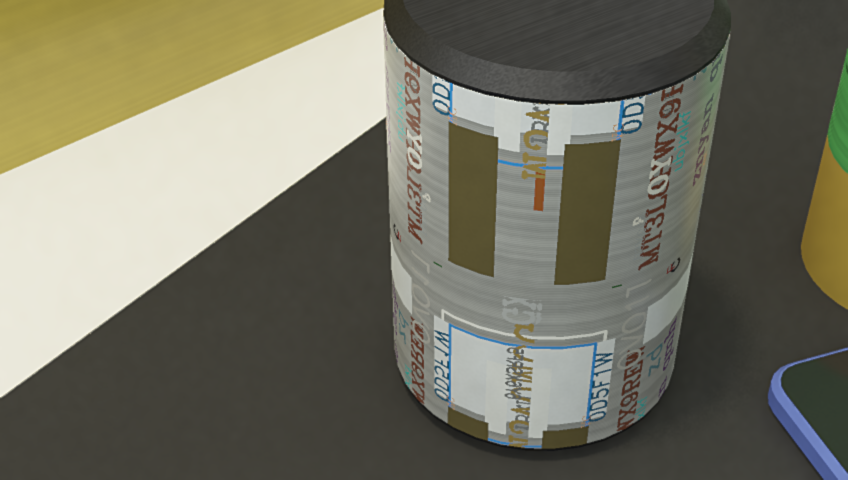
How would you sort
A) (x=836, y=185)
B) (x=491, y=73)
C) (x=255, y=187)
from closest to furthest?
(x=491, y=73) → (x=836, y=185) → (x=255, y=187)

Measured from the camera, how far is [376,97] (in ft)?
1.411

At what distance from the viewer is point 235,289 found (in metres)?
0.356

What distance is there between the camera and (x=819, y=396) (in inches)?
12.23

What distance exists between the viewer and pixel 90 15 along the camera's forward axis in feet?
1.285

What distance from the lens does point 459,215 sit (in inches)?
10.40

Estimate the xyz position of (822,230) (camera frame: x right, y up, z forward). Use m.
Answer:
(0.111, 0.003, 0.346)

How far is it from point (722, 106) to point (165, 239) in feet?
0.631

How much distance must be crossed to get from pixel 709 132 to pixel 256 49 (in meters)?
0.220

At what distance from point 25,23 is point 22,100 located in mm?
26

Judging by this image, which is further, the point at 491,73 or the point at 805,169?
the point at 805,169

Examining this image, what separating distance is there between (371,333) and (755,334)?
0.105m

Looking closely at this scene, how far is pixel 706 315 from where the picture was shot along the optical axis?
0.345 meters

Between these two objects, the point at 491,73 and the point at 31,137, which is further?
the point at 31,137

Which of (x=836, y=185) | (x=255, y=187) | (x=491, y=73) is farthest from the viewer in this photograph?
(x=255, y=187)

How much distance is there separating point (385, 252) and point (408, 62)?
0.400ft

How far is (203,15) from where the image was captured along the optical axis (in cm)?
42.1

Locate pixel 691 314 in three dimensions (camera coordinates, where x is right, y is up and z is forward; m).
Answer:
(0.074, -0.021, 0.346)

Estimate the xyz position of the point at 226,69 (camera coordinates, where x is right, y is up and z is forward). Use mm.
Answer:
(-70, 60, 440)

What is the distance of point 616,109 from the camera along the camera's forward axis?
0.789ft

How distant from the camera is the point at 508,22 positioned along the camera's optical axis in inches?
9.95

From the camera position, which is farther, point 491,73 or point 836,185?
point 836,185

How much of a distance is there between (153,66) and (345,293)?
11.9cm
